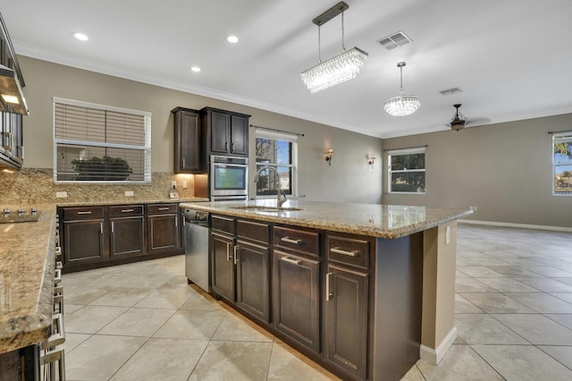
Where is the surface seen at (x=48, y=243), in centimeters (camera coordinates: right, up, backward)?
(-98, -22, -112)

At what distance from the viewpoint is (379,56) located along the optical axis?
3748mm

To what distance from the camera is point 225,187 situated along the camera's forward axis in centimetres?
473

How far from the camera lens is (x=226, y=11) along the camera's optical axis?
9.11 feet

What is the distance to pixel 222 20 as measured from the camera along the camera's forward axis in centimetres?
293

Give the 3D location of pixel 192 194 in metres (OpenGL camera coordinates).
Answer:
(-1.68, -0.07, -4.86)

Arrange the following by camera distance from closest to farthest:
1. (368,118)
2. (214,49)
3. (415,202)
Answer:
(214,49), (368,118), (415,202)

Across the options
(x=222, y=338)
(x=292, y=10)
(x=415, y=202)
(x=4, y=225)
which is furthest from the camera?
(x=415, y=202)

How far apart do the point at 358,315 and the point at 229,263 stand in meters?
1.29

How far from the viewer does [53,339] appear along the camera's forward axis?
756 mm

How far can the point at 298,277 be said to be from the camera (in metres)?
1.75

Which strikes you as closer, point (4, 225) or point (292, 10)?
point (4, 225)

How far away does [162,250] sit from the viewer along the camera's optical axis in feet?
13.5

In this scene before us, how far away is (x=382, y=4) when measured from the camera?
2656 mm

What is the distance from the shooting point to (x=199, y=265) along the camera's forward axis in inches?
111

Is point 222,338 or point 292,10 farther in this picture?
point 292,10

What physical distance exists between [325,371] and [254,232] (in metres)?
1.02

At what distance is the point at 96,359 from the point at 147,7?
310 centimetres

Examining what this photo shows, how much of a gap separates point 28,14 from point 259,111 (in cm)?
371

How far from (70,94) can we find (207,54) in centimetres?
202

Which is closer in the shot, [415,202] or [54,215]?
[54,215]

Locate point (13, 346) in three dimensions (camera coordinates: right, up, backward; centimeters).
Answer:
(-45, -26, -45)

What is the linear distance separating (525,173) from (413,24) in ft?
19.6
